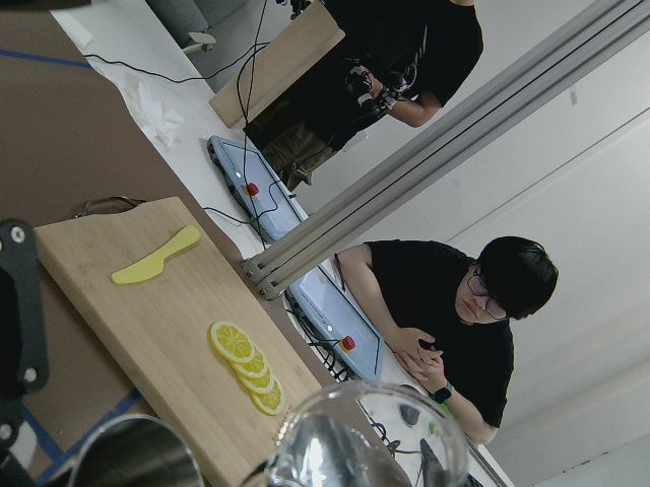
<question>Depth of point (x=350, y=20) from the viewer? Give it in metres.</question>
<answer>1.160</answer>
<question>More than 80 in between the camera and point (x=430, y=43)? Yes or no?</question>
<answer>No.</answer>
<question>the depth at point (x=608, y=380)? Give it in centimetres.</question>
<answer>223.5</answer>
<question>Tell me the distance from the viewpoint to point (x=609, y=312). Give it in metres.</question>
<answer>2.469</answer>
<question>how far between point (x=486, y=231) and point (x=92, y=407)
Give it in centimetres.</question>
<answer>235.8</answer>
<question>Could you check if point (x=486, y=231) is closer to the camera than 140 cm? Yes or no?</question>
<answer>No.</answer>
